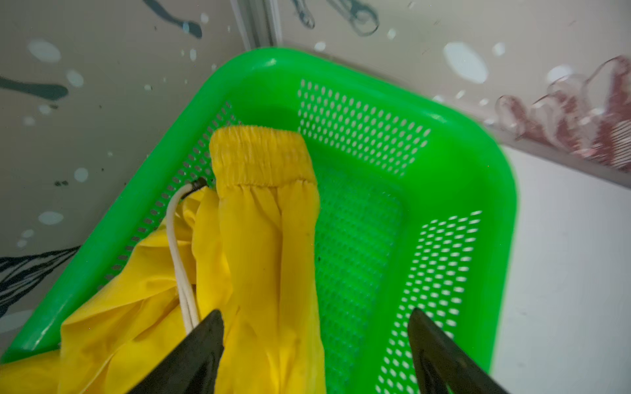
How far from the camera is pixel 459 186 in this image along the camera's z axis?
0.638 feet

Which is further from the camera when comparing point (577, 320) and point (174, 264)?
point (577, 320)

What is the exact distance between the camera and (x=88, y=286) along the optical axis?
0.153 metres

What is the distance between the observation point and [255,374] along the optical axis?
121mm

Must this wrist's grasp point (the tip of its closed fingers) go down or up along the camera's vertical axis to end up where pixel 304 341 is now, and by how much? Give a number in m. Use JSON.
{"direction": "down", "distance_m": 0.032}

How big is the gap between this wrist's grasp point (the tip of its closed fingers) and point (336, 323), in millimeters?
146

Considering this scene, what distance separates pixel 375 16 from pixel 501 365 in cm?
36.9

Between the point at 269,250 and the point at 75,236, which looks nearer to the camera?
the point at 269,250

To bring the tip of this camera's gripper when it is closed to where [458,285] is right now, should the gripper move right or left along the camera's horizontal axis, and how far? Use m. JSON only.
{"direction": "right", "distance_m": 0.106}

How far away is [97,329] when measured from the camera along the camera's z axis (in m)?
0.145

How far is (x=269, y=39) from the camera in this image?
1.068ft

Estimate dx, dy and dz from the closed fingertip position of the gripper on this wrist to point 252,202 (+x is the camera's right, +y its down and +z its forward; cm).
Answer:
(-4.1, -4.4, 5.5)

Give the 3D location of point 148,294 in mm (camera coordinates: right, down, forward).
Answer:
(-108, 62, 143)

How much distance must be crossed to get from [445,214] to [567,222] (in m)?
0.175

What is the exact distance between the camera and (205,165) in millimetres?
203

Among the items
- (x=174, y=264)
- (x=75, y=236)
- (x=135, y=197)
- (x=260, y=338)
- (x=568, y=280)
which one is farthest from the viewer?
(x=568, y=280)

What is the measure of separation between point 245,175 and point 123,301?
10.4 cm

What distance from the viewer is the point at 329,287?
230 mm

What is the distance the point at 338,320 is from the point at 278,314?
0.114m

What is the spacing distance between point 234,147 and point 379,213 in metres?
0.171

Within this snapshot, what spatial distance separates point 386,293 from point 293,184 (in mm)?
146

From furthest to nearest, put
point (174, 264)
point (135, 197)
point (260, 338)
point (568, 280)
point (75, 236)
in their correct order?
point (568, 280), point (75, 236), point (135, 197), point (174, 264), point (260, 338)

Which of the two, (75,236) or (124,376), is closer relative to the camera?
(124,376)

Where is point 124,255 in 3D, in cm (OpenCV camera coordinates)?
(-14.1, 4.4, 16.4)

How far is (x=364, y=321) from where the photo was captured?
0.220 meters

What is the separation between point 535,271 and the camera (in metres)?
0.237

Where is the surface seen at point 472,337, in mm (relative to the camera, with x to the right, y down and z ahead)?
(98, 84, 137)
